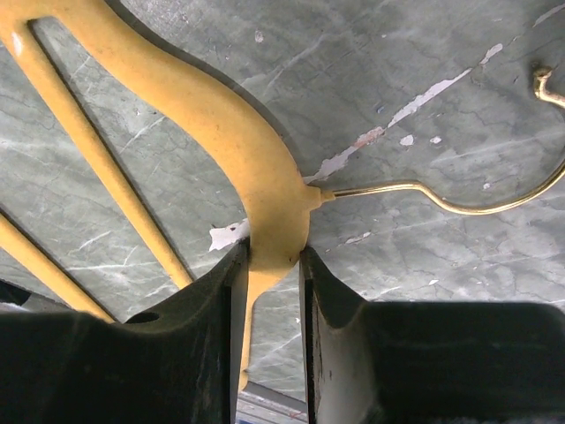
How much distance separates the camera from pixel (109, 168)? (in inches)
Looks like 4.7 in.
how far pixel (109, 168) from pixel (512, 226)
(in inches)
Estimated: 5.9 in.
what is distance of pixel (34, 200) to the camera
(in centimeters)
It's about 13.5 cm away.
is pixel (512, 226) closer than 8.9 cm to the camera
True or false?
false
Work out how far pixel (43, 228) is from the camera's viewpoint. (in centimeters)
About 14.7 cm from the camera.
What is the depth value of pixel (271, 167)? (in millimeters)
About 115 mm from the camera.
